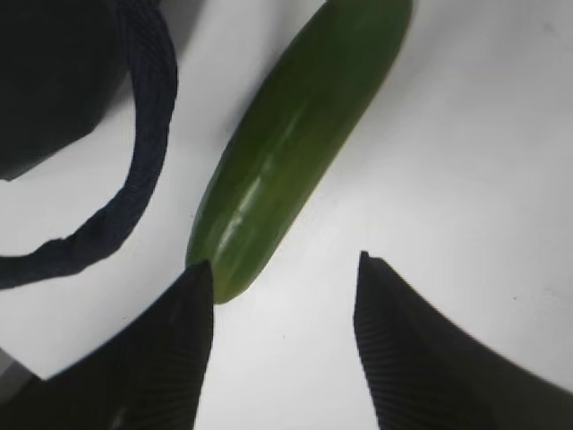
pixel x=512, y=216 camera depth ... 0.221 m
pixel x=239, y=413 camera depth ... 0.273 m
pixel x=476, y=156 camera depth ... 0.218 m
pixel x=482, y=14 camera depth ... 0.206 m
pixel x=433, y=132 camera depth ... 0.220 m
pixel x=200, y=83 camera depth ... 0.237 m
